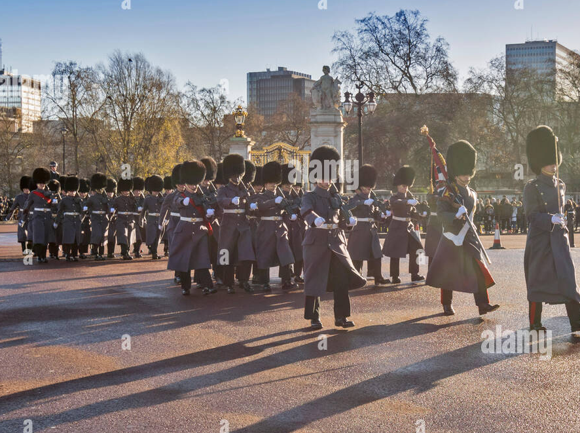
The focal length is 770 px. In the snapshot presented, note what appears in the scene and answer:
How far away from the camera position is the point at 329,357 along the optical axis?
22.1 feet

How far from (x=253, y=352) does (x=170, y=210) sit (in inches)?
222

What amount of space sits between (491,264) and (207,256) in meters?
6.71

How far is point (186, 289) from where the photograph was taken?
10944mm

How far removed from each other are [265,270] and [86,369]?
5.23 metres

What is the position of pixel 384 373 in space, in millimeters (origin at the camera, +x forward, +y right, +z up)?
(6156, 756, -1249)

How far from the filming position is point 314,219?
26.7 feet

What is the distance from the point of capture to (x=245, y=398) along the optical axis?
5.46m

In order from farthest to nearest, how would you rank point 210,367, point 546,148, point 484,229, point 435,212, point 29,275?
point 484,229 > point 29,275 > point 435,212 > point 546,148 > point 210,367

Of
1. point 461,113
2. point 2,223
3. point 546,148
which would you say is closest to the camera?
point 546,148

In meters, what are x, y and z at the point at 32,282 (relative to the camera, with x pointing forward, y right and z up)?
(12.54, -4.11, -1.05)

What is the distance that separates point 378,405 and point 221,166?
301 inches

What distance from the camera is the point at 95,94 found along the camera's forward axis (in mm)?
47499

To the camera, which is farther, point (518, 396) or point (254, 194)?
point (254, 194)

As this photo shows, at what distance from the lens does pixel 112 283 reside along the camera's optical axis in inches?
485

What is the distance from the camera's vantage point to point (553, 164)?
26.5 ft

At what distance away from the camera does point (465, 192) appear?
9094mm

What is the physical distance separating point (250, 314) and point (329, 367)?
9.61 ft

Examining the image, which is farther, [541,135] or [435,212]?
[435,212]

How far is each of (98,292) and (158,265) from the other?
4290 millimetres

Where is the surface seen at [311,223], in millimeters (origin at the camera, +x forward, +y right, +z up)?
(8196, 227, -69)

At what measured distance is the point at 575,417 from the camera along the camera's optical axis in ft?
16.0

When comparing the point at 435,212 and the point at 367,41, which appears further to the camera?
the point at 367,41
